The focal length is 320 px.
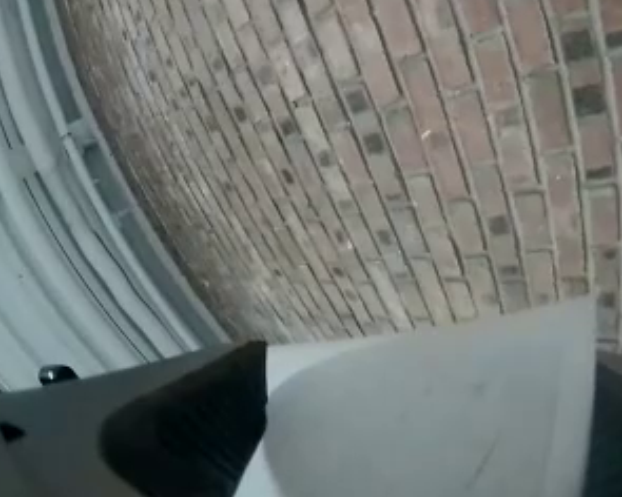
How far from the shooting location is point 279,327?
120.4cm

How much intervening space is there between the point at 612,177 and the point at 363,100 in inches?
16.11

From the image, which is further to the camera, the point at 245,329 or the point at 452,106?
the point at 245,329

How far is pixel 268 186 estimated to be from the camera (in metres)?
0.754

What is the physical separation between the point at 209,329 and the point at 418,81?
5.146 ft

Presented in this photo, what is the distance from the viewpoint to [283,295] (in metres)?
1.031

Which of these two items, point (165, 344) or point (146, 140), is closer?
point (146, 140)

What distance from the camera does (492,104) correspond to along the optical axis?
360mm

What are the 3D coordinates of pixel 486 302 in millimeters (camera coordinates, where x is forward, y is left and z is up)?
(583, -346, -120)

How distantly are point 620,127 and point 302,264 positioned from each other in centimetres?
75.5

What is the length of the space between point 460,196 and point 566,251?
0.676 ft

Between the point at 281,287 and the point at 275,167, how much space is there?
1.390ft

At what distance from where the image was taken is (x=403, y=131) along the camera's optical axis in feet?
1.546

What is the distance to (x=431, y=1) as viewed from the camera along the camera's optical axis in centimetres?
32.5

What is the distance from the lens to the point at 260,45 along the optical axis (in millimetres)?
536

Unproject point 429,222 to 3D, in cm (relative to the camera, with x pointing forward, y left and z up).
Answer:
(54.8, -21.2, 4.5)

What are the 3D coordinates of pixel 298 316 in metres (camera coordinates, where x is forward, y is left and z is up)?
(1.064, 0.044, -0.222)

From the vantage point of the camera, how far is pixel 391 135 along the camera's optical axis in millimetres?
490

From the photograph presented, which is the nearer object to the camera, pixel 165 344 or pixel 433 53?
pixel 433 53

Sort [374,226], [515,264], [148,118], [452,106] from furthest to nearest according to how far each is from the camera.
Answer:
1. [148,118]
2. [374,226]
3. [515,264]
4. [452,106]

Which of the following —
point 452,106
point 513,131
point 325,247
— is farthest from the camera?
point 325,247

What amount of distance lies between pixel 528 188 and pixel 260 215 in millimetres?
638

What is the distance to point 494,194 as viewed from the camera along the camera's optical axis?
0.440m
